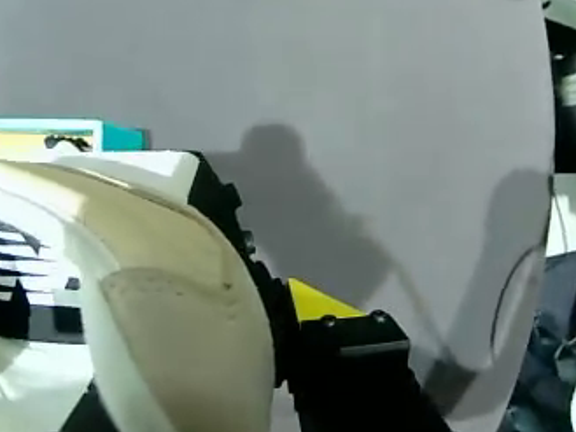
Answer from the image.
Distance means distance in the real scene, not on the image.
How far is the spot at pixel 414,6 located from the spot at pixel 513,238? That's roughly 37.8 cm.
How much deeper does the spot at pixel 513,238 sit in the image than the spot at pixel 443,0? That's about 7.3 cm.
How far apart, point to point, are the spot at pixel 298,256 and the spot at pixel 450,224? It comes to 21.5 cm.
